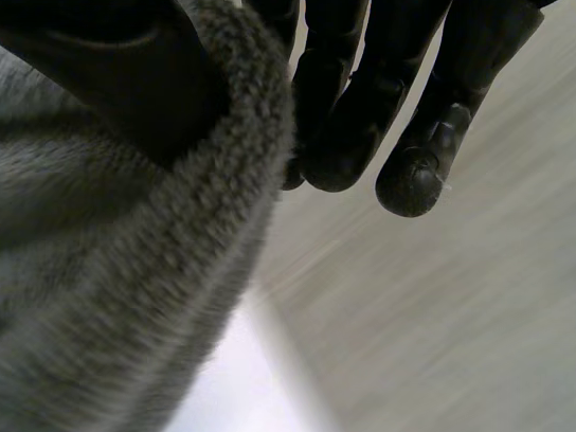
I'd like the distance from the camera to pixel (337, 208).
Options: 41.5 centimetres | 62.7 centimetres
62.7 centimetres
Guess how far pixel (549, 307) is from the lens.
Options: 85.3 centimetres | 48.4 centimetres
48.4 centimetres
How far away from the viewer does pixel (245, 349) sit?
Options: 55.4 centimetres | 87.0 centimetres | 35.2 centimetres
55.4 centimetres
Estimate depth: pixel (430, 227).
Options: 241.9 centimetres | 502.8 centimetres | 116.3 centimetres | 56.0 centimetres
56.0 centimetres
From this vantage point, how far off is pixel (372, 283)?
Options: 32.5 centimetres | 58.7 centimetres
58.7 centimetres
